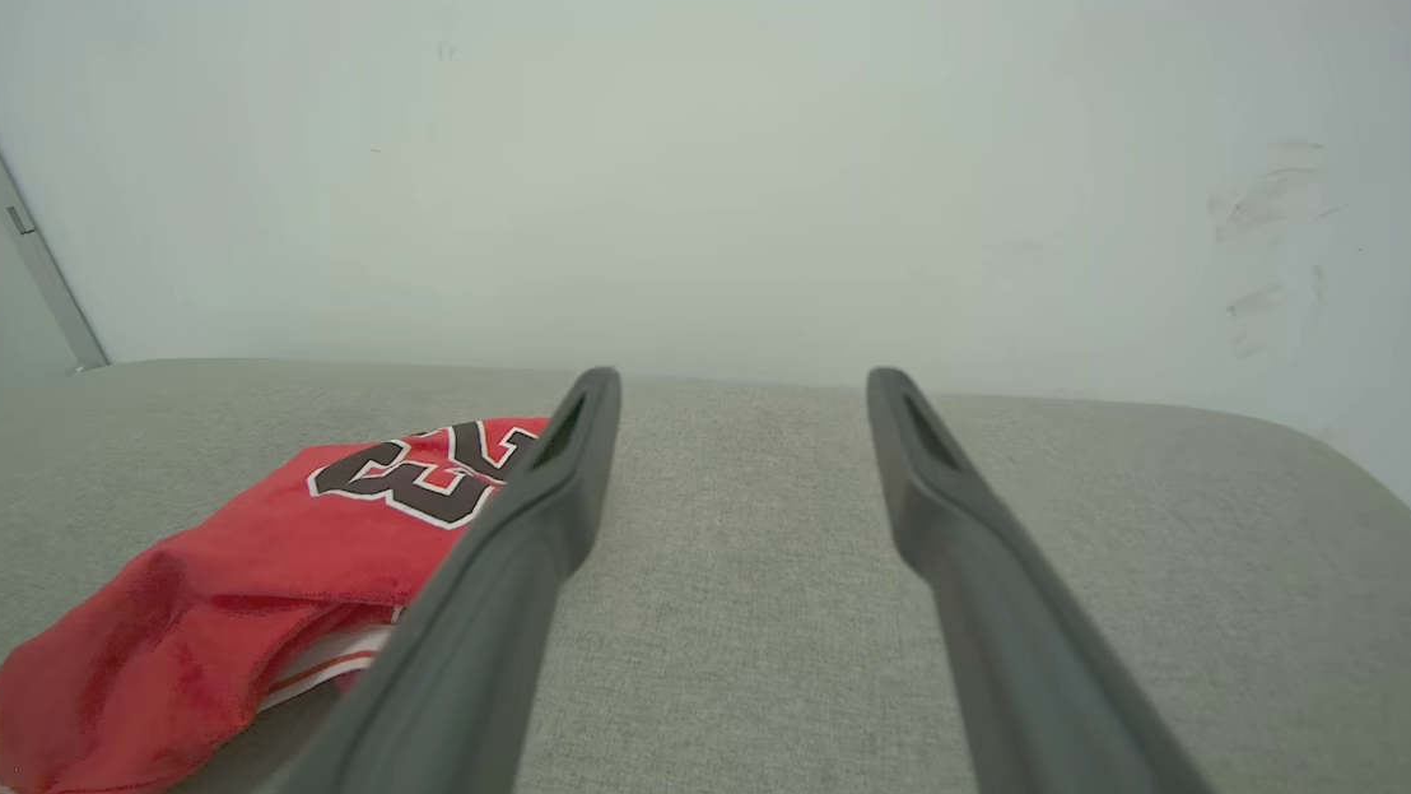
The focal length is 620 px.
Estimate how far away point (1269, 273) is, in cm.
54.4
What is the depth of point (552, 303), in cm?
68.0
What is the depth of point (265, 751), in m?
0.226
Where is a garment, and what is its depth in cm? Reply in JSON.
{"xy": [247, 609], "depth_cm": 21.6}
